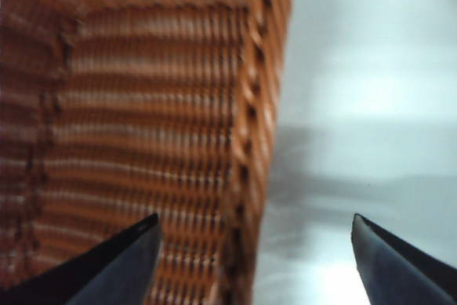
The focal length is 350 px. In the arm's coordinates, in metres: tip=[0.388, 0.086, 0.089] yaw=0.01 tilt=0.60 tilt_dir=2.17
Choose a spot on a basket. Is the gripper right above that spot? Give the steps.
Basket: pixel (142, 73)
Going straight down, the gripper lands at: (302, 226)
Error right in the picture ≈ -0.095 m
Error up in the picture ≈ 0.089 m
Picture right, in the arm's axes = (cos(yaw), sin(yaw)) = (cos(0.01), sin(0.01)) = (1.000, 0.010)
Picture up, in the arm's axes = (-sin(yaw), cos(yaw)) = (-0.010, 1.000)
Move = error right * picture right + error up * picture up = -0.095 * (1.000, 0.010) + 0.089 * (-0.010, 1.000) = (-0.096, 0.088) m
Goal = tip + move = (0.388, 0.086) + (-0.096, 0.088) = (0.292, 0.174) m
Distance to move = sqrt((-0.096)^2 + 0.088^2) = 0.130 m
Lined up (within 0.02 m)? 0.130 >= 0.02, so no
